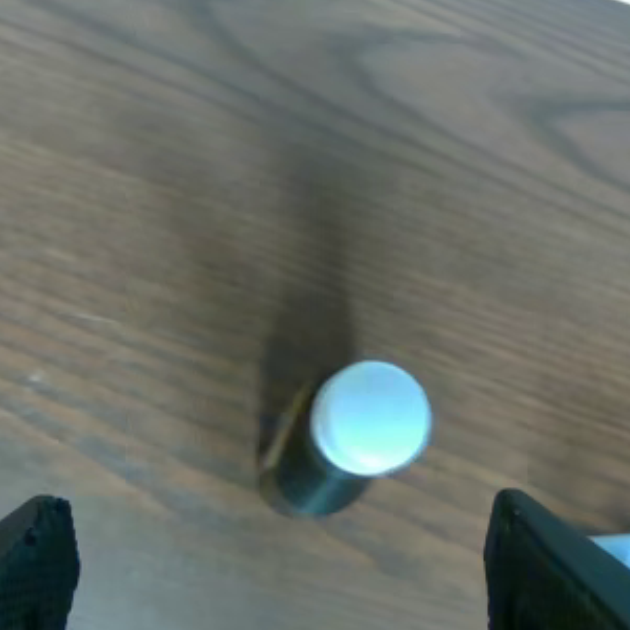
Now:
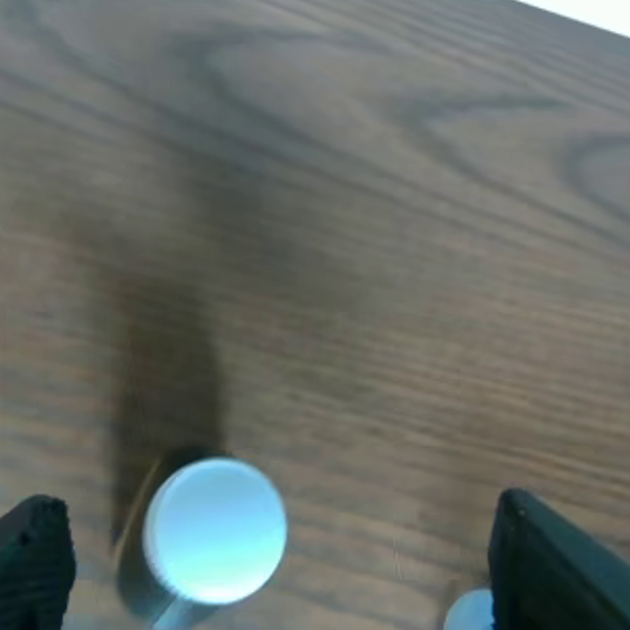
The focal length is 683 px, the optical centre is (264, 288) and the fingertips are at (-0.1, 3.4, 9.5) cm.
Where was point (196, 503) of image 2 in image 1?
[359, 389]
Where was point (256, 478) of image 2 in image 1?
[407, 378]
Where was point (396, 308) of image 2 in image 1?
[515, 285]
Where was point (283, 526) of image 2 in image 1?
[427, 418]
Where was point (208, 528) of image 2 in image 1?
[369, 408]
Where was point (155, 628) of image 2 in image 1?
[302, 514]
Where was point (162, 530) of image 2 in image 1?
[333, 409]
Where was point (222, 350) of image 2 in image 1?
[357, 307]
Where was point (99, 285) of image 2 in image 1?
[257, 244]
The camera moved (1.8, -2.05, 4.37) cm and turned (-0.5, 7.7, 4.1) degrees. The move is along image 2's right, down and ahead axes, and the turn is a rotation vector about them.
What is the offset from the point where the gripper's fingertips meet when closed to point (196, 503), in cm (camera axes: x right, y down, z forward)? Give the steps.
Match in image 1: (359, 389)
Lens distortion: small
Without the rotation = (359, 389) rotated by (0.5, -7.7, -4.1) degrees = (273, 378)
Shift in y = 378 - 503 = -125 px
Pixels from centre = 378 - 288 = 90 px
Depth = (focal length * move down - pixels from centre * move ahead) / shift = (683 * (-2.05) - 90 * 4.37) / (-125) = (-1400.15 - 393.3) / (-125) = -1793.45 / (-125) = 14.3 cm
Right of the camera = (x - centre x) * depth / focal length = (196 - 264) * 14.3 / 683 = -1.4 cm
Down from the camera = (y - centre y) * depth / focal length = (503 - 288) * 14.3 / 683 = 4.5 cm
Offset = (right, down, depth) - fingertips = (-1.4, 4.5, 14.3) - (-0.1, 3.4, 9.5) = (-1.3, 1.1, 4.8) cm
Would the fingertips close on that exact spot? no
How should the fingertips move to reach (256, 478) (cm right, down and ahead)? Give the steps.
Match in image 1: (407, 378)
Lens distortion: small
Without the rotation = (407, 378) rotated by (0.5, -7.7, -4.1) degrees = (319, 363)
Shift in y = 363 - 478 = -115 px
Pixels from centre = 363 - 288 = 75 px
Depth = (focal length * move down - pixels from centre * move ahead) / shift = (683 * (-2.05) - 75 * 4.37) / (-115) = (-1400.15 - 327.75) / (-115) = -1727.9 / (-115) = 15.0 cm
Right of the camera = (x - centre x) * depth / focal length = (256 - 264) * 15.0 / 683 = -0.2 cm
Down from the camera = (y - centre y) * depth / focal length = (478 - 288) * 15.0 / 683 = 4.2 cm
Offset = (right, down, depth) - fingertips = (-0.2, 4.2, 15.0) - (-0.1, 3.4, 9.5) = (-0.1, 0.8, 5.5) cm
Would the fingertips close on that exact spot? no
